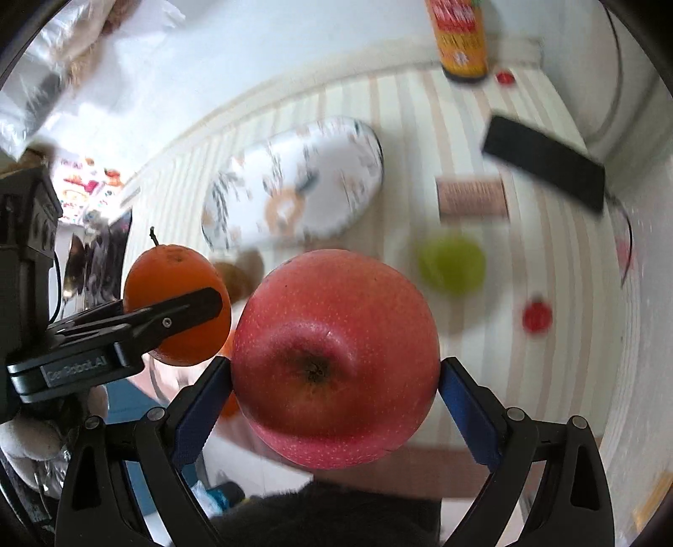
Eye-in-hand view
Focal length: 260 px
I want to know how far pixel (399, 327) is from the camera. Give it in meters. Roughly 0.090 meters from the viewpoint.
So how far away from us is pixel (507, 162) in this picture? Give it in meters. I'd say 0.221 meters.
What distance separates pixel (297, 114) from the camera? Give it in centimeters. Maybe 35.0 centimeters.
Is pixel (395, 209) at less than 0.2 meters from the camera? no
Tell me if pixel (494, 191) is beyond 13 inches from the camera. no
